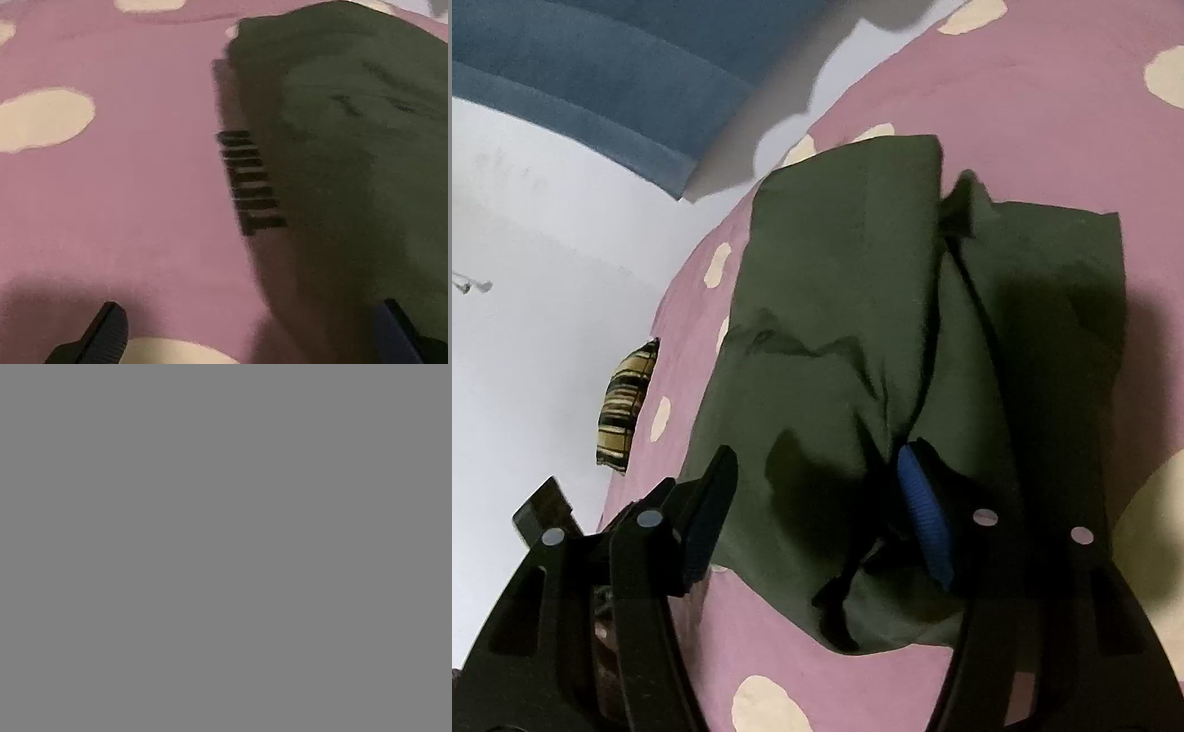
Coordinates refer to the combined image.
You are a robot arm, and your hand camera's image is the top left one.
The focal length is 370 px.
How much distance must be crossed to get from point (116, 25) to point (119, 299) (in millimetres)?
372

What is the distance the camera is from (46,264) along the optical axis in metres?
0.191

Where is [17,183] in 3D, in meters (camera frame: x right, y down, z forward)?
(-0.147, -0.002, 0.235)

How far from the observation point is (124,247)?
20.3 centimetres

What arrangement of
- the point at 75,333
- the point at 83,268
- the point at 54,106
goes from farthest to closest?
the point at 54,106 → the point at 83,268 → the point at 75,333

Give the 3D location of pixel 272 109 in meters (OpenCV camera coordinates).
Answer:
(0.029, -0.044, 0.219)

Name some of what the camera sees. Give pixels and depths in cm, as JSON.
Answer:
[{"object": "dark olive green garment", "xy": [402, 180], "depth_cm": 14.8}]

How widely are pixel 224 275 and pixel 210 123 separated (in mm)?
141

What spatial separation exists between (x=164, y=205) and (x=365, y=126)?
12.7 cm

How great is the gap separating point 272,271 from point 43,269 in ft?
0.426

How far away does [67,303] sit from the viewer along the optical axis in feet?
0.571

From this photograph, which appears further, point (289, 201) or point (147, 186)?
point (147, 186)

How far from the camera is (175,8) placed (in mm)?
476

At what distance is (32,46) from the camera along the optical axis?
383 millimetres

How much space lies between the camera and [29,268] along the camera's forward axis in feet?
0.612

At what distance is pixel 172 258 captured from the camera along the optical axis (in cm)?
20.0

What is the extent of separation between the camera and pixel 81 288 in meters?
0.181

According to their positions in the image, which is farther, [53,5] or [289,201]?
[53,5]
